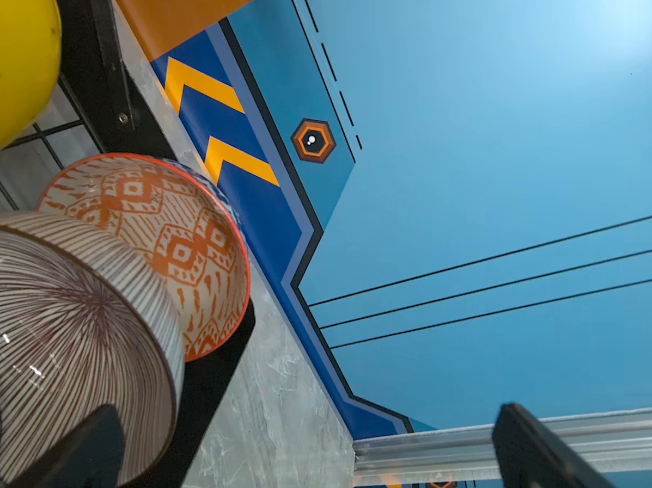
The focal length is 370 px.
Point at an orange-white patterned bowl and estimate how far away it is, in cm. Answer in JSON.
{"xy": [137, 195], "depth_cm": 22.6}
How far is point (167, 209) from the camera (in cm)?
23.3
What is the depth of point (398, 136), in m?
0.369
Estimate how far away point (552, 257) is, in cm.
39.4
